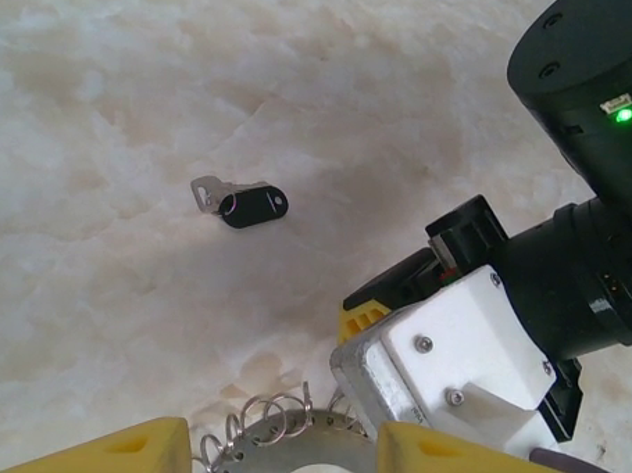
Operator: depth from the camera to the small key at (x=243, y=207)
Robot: 33.3 centimeters
